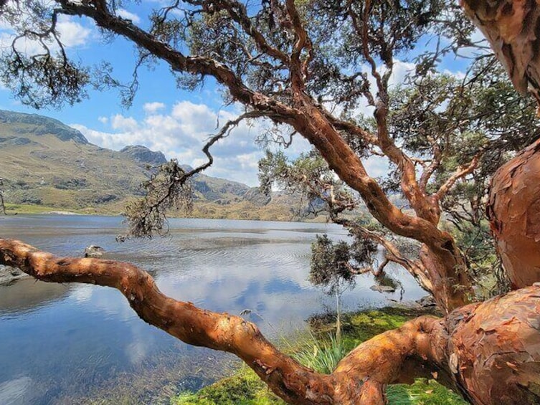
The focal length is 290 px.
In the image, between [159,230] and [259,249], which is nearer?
[159,230]

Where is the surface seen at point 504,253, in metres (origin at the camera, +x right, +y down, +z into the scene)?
(1.41, 0.31, 1.72)

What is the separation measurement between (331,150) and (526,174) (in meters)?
2.34

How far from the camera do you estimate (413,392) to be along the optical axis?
5867mm

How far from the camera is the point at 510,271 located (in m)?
1.73

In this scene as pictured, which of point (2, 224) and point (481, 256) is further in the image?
point (2, 224)

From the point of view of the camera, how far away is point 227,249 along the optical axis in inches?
1485

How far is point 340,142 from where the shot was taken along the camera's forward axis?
3.80 metres

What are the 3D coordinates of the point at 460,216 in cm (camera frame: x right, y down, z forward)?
(559, 42, 837)

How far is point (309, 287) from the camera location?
69.4 feet

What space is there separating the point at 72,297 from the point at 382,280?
2108 cm

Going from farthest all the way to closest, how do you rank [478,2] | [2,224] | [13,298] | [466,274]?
[2,224]
[13,298]
[466,274]
[478,2]

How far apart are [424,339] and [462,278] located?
322cm

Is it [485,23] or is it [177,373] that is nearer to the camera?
[485,23]

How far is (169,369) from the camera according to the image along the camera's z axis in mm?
9902

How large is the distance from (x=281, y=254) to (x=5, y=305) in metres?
26.6

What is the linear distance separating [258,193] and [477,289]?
7.40 meters

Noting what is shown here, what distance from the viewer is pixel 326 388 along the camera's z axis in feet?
5.50

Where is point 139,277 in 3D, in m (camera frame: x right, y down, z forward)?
(-0.84, 0.49, 1.84)

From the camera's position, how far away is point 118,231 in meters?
47.4

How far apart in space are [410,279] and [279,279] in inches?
508

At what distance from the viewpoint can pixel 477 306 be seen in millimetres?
1449

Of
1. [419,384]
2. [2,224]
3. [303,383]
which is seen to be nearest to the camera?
[303,383]
